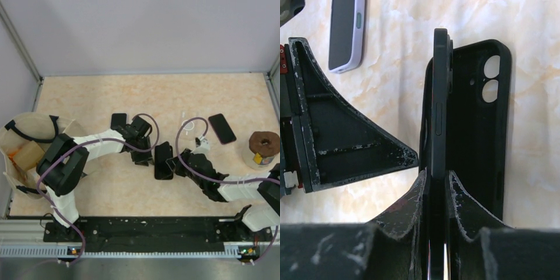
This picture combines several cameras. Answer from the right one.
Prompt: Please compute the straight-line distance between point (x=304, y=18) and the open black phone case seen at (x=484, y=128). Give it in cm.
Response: Close to 44.8 centimetres.

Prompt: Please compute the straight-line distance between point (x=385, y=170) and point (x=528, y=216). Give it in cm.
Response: Close to 10.8 centimetres.

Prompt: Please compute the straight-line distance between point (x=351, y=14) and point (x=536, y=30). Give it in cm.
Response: Close to 23.7 centimetres.

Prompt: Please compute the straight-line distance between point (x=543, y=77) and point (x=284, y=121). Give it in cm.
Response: Close to 16.8 centimetres.

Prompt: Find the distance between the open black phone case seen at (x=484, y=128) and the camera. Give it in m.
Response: Approximately 0.174 metres.

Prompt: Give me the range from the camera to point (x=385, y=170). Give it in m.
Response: 0.198 metres or so.

